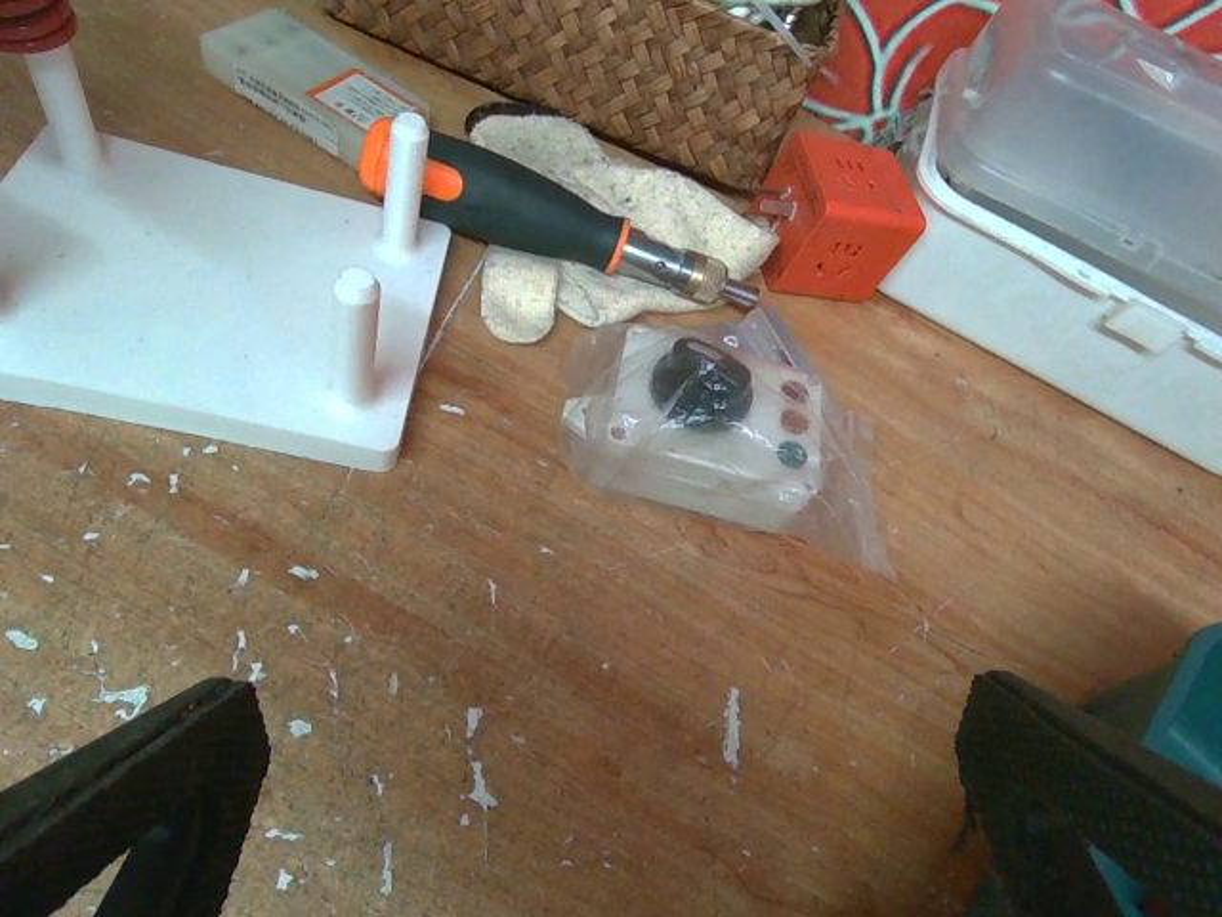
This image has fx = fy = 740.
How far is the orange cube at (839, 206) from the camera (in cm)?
36.3
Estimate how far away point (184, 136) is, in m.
0.325
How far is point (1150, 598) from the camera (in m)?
0.356
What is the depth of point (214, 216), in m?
0.288
